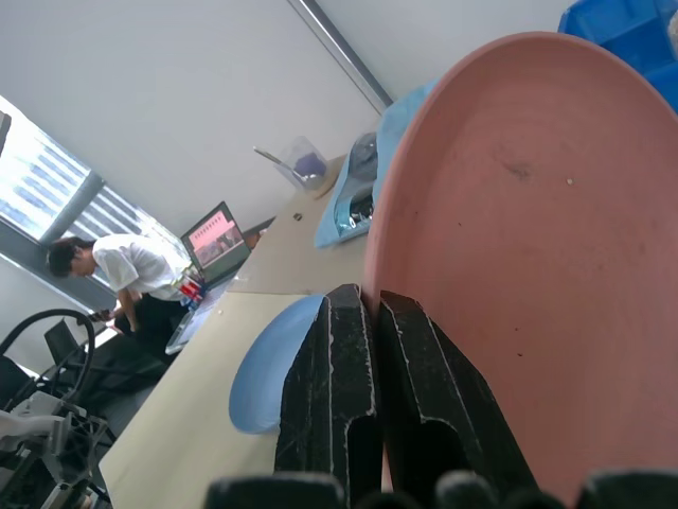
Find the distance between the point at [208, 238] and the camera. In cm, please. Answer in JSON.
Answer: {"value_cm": 146.9}
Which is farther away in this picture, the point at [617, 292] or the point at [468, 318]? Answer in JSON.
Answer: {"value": "point at [617, 292]"}
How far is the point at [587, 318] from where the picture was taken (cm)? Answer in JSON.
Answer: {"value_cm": 14.7}
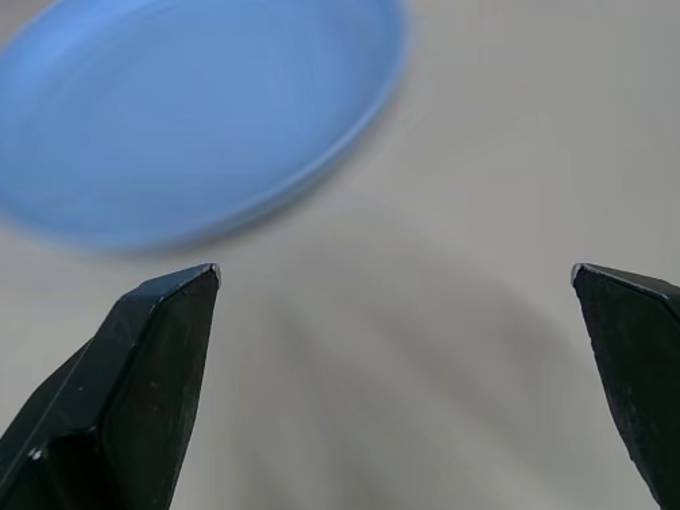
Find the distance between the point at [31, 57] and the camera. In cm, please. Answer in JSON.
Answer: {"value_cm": 25.4}
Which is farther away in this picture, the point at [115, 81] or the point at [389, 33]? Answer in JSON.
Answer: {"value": "point at [115, 81]"}
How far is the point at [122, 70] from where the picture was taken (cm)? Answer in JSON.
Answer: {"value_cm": 25.9}
